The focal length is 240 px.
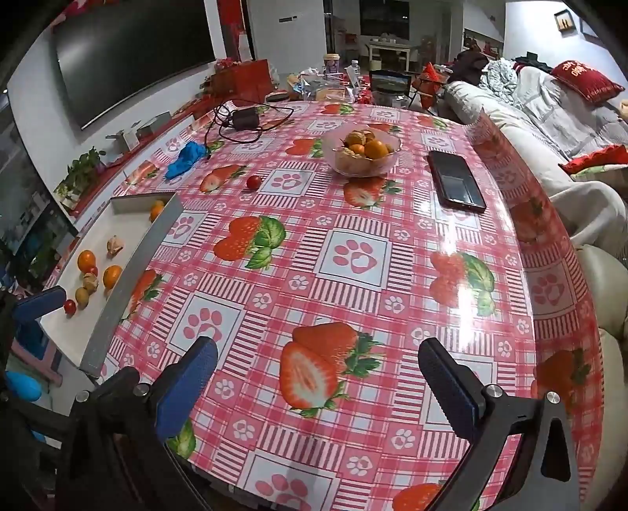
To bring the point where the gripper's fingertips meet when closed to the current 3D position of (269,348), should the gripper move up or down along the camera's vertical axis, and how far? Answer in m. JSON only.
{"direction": "down", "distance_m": 0.033}

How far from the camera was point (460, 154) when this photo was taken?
1.287 feet

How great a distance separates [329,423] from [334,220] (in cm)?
22.1

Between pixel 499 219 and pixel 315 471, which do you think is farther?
pixel 499 219

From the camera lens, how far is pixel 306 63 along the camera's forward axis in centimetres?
323.0

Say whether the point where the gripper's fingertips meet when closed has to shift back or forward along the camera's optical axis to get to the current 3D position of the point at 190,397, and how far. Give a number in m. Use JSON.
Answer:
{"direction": "back", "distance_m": 0.051}

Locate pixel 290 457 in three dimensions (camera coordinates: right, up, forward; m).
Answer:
(-0.020, -0.147, 0.147)

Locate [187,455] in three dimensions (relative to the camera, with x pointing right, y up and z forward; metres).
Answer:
(-0.113, -0.163, 0.142)

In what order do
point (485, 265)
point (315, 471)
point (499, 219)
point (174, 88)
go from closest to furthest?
point (315, 471) < point (485, 265) < point (499, 219) < point (174, 88)

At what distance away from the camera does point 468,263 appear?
0.241 metres

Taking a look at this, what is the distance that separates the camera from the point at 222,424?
16.3cm

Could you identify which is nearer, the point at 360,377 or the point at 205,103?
the point at 360,377

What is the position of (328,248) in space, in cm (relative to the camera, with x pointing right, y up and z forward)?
(1.3, 2.3, 26.5)

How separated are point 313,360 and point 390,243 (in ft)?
0.505

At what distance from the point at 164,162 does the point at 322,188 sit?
1.370 feet

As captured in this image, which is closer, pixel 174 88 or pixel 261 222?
pixel 261 222

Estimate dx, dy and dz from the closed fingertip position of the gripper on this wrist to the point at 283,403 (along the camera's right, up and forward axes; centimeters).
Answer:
(-2.8, -7.2, 4.6)

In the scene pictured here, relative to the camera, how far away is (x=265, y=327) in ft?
0.709

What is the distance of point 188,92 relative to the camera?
5.968 ft

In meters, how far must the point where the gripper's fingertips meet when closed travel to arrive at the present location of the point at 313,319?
0.089

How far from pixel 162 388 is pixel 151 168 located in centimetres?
57.0

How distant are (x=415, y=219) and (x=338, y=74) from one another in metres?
1.063

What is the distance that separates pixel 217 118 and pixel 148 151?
1386mm

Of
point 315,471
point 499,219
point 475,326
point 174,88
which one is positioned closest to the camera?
point 315,471

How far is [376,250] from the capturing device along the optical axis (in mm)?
261

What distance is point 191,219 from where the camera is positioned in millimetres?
320

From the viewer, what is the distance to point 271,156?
0.401 m
